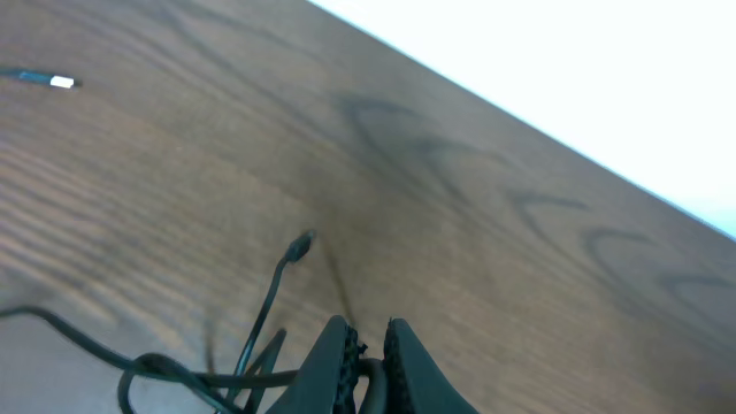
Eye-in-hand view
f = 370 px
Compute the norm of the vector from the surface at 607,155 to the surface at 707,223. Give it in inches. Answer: Around 6.5 inches
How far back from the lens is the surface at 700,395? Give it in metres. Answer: Around 0.372 metres
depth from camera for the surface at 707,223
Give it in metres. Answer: Around 0.450 metres
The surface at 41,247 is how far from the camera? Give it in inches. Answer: Around 10.0 inches
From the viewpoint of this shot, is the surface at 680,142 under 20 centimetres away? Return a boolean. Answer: False
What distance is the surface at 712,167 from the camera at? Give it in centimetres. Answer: Around 38.2 centimetres
